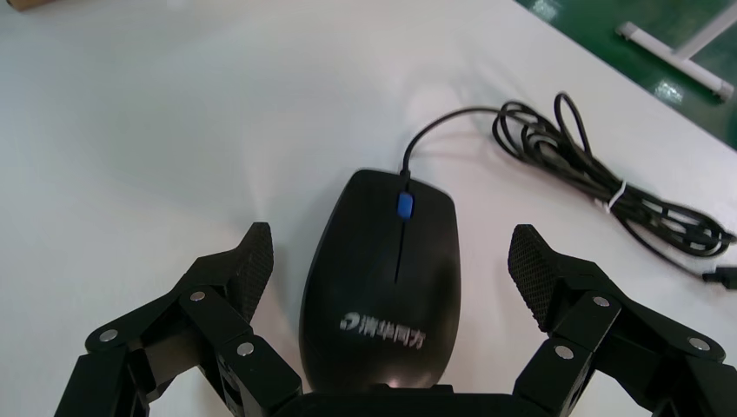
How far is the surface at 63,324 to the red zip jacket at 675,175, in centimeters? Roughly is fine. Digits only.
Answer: red zip jacket not visible
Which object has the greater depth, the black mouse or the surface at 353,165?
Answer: surface at 353,165
